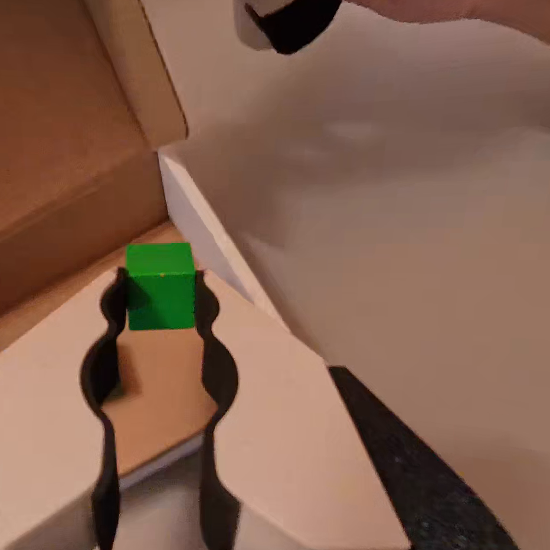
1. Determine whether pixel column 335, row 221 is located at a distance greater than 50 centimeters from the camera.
No
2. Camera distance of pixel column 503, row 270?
Approx. 23.4 centimeters
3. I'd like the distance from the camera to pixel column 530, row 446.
Approx. 20.6 centimeters
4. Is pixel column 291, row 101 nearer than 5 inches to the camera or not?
No
